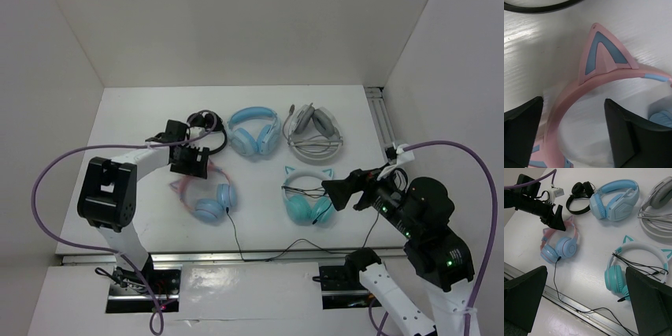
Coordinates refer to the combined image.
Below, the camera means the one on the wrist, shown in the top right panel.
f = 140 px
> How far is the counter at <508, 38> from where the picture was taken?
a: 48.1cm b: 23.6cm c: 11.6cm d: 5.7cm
c
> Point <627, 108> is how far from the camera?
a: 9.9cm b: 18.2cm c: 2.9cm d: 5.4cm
b
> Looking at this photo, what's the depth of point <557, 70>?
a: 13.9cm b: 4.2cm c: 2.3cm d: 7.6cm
a
